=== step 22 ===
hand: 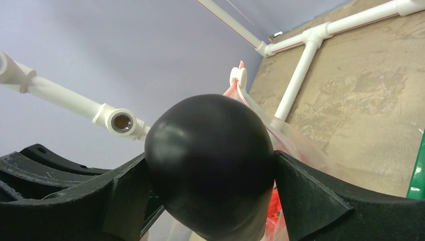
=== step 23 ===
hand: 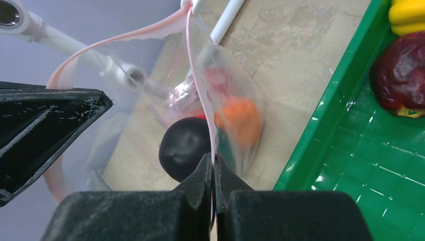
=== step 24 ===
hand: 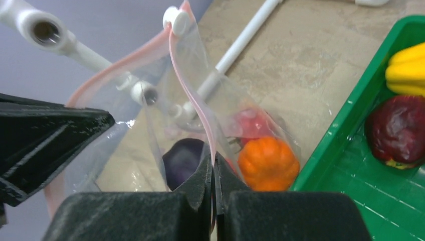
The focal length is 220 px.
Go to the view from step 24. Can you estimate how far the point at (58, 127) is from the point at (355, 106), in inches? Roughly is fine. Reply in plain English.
Measured point to point, the point at (355, 106) and the point at (58, 127) are 13 inches apart.
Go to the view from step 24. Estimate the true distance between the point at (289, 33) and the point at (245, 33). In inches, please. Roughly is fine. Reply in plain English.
The point at (289, 33) and the point at (245, 33) sit about 4 inches from each other.
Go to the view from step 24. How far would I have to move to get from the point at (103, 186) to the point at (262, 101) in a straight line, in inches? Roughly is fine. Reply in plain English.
Between the point at (103, 186) and the point at (262, 101), the distance is 17 inches.
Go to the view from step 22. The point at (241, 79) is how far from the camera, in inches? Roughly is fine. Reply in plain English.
The depth of the point at (241, 79) is 7 inches.
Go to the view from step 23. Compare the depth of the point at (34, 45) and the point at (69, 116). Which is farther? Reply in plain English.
Between the point at (34, 45) and the point at (69, 116), the more distant from the lens is the point at (34, 45).
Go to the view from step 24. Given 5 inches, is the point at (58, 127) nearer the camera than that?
No.
